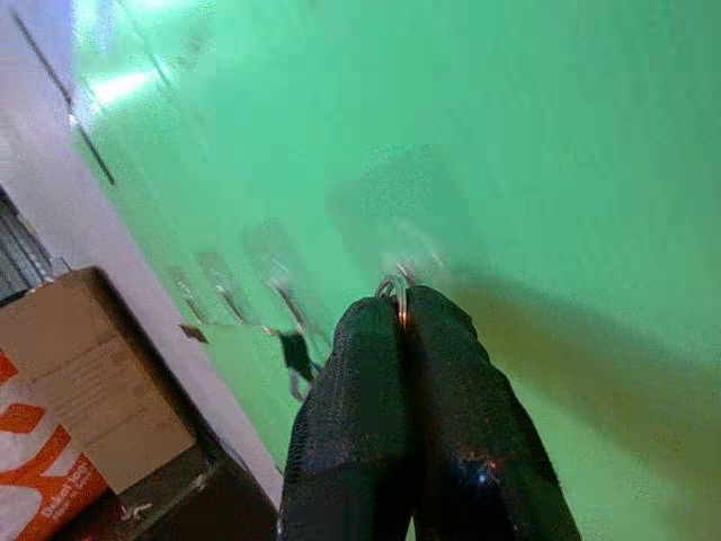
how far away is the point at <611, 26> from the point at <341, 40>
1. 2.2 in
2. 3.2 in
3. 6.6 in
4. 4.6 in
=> 1
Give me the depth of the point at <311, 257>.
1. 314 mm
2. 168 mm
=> 2
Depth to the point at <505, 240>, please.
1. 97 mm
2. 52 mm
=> 1
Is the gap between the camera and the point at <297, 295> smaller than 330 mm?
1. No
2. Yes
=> 2
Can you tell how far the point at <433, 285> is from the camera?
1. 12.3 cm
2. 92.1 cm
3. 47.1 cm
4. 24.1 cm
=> 1
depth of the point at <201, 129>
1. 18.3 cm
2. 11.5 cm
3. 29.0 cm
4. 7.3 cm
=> 1
